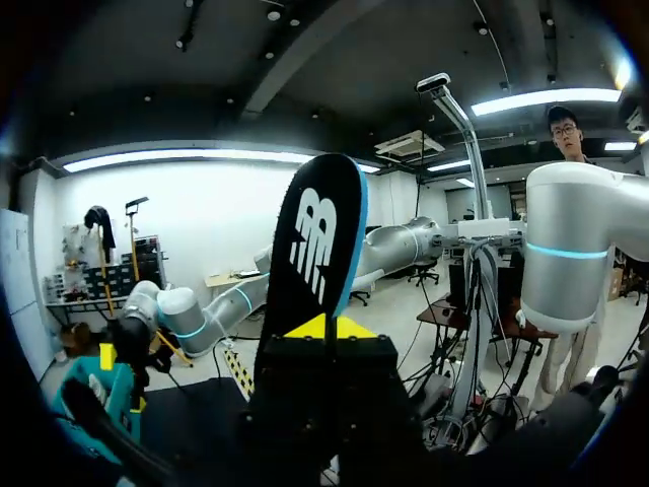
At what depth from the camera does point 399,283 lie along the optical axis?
13.626 feet

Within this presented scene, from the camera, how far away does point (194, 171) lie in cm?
258.9

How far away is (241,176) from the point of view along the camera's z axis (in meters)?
3.06

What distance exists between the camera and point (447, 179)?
16.750ft

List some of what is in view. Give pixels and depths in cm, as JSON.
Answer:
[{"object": "insole", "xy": [316, 245], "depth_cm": 14.0}]

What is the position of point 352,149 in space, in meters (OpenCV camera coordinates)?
(0.464, -1.779, 3.990)

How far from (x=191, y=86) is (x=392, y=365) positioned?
3308mm

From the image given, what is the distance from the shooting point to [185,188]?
2.51m

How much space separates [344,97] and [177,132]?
254.7 cm

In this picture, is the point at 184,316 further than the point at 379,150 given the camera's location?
No

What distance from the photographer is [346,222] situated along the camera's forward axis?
5.07 inches

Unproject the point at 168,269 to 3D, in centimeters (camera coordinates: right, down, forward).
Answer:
(-222.1, 42.1, 233.4)

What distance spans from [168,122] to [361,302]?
4091 millimetres

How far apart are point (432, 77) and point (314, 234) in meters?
0.50

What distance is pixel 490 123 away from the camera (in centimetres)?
270.9

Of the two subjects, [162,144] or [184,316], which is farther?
[162,144]

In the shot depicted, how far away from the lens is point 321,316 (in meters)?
0.11

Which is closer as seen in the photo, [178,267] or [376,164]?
[178,267]
